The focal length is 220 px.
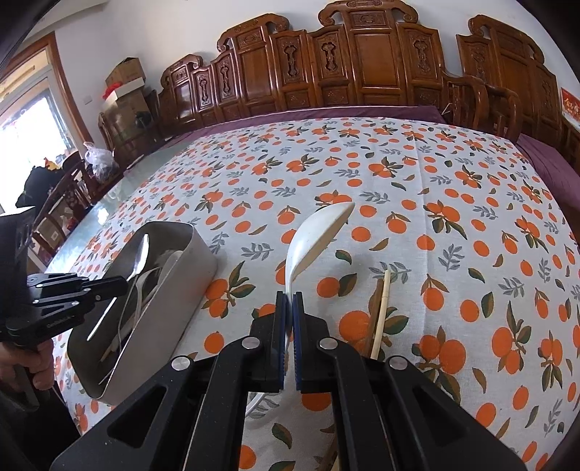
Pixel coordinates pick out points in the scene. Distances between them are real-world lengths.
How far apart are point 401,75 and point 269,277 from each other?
1.159 m

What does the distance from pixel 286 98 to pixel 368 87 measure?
18.45 inches

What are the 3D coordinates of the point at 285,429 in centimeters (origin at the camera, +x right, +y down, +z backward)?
(-0.3, 13.1, -11.8)

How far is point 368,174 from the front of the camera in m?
0.297

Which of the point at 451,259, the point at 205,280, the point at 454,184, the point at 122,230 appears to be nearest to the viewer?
the point at 451,259

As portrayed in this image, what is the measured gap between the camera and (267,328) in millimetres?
90

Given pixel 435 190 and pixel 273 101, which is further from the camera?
pixel 273 101

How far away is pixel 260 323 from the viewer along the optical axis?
0.307 ft

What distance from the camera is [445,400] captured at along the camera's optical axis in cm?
4.2

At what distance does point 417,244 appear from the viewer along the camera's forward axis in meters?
0.198

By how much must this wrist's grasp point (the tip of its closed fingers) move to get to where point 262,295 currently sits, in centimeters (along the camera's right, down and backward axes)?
(-2.6, 1.1, -7.4)

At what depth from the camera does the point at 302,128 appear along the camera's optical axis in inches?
19.55

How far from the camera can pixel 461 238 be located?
0.609 ft

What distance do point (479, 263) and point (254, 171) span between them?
36.6 centimetres

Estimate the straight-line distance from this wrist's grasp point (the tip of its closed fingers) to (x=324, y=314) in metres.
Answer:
0.059

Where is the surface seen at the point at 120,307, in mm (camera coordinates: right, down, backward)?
(-217, 81, -219)

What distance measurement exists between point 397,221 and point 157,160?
84.0cm

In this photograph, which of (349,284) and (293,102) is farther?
(293,102)

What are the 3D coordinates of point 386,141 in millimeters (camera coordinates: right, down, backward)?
(184, -193, -360)

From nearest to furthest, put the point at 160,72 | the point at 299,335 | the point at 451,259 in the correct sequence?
the point at 299,335
the point at 451,259
the point at 160,72

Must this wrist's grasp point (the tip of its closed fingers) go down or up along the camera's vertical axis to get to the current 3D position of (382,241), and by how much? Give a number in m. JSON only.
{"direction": "up", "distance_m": 0.040}

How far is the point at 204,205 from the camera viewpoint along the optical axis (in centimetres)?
34.5

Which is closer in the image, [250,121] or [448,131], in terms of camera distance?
[448,131]

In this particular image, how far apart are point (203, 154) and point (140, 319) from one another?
0.525 metres

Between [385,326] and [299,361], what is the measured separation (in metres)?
0.110

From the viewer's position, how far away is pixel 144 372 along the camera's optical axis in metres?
0.142

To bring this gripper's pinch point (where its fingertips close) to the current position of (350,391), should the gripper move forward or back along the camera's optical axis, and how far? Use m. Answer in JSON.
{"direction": "back", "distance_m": 0.074}
